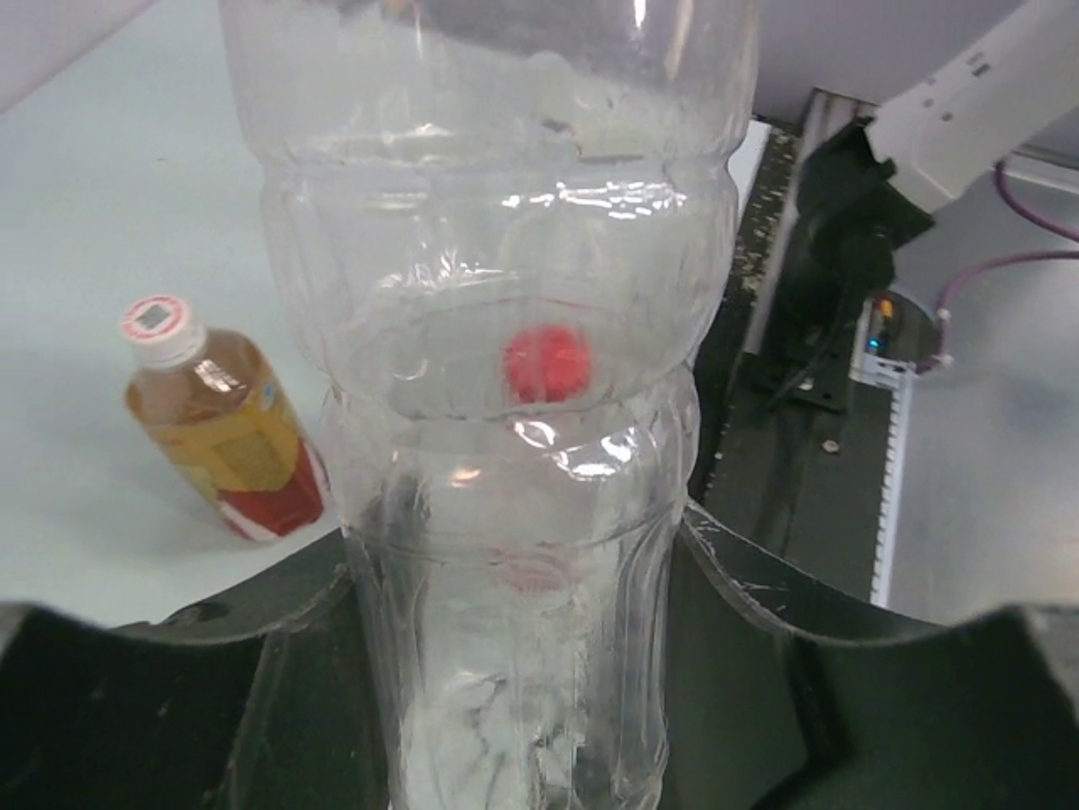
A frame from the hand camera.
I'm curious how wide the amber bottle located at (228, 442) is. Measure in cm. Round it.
7 cm
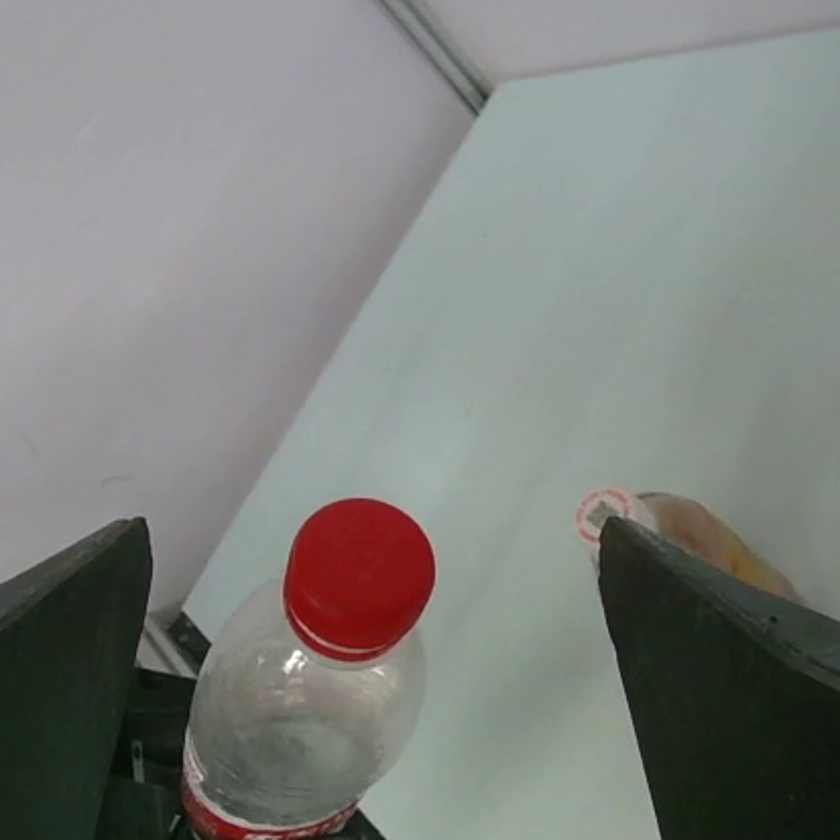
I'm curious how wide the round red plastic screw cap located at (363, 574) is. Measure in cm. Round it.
3 cm
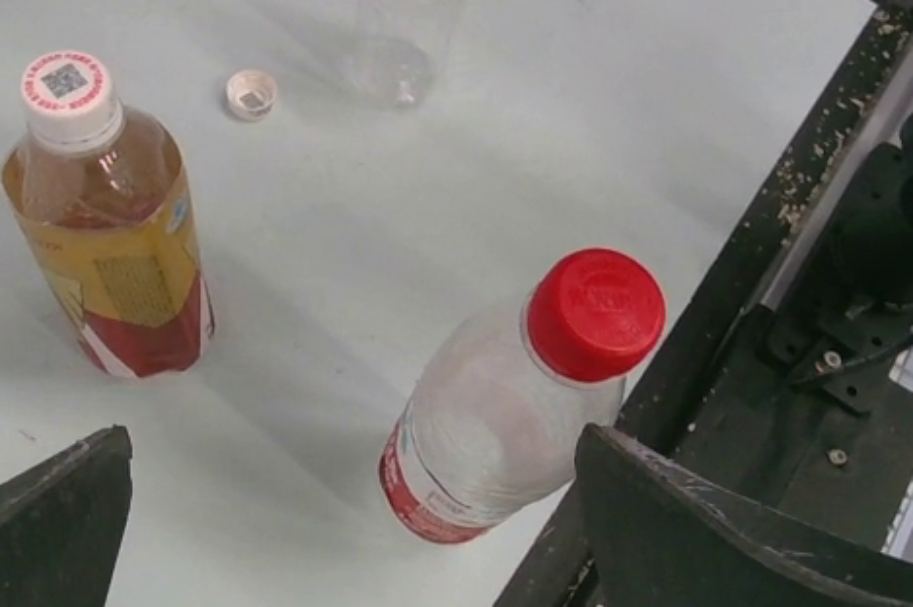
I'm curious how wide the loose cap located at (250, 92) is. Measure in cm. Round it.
3 cm
